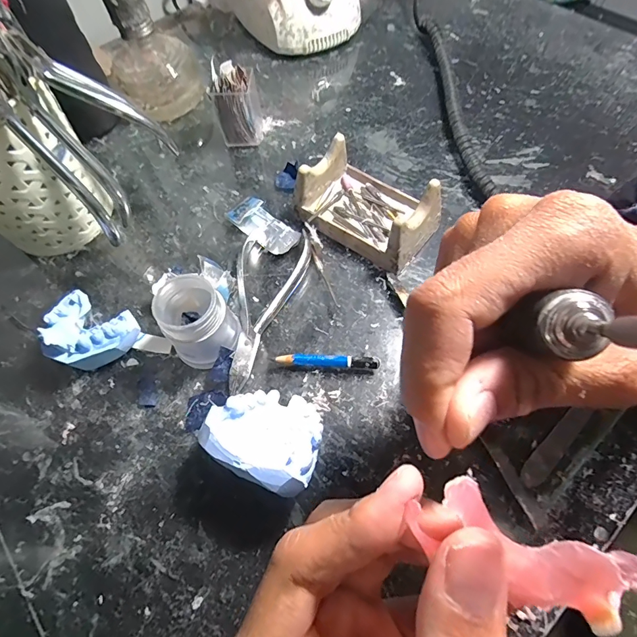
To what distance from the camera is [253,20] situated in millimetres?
408

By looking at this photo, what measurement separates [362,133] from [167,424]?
0.957 ft

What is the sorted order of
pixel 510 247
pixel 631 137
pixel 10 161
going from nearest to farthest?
pixel 510 247 < pixel 10 161 < pixel 631 137

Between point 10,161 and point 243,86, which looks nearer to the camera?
point 10,161

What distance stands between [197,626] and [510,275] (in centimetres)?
21.9

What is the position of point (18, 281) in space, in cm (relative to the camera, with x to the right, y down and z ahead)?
(-22.5, -2.7, 29.4)

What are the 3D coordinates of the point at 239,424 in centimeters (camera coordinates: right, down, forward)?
(-4.2, 5.6, 20.8)

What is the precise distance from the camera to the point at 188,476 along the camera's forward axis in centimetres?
22.6

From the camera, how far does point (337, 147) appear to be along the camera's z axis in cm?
29.2

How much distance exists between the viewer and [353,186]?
1.029 ft

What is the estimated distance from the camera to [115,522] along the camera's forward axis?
216 millimetres

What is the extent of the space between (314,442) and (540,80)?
0.399 m

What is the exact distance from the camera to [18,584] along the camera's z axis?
8.08 inches

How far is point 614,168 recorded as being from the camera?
320 millimetres

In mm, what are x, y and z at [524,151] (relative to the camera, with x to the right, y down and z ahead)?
(175, -142, 333)

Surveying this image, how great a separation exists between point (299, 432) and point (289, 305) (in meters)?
0.095

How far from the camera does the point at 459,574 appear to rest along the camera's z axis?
84mm

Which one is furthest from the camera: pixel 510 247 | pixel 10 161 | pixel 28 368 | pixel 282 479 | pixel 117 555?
pixel 28 368

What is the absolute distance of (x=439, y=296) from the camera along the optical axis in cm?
9.5

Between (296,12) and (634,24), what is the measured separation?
357 mm

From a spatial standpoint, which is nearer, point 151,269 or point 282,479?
point 282,479

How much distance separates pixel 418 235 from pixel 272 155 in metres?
0.157

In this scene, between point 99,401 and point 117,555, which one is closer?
point 117,555
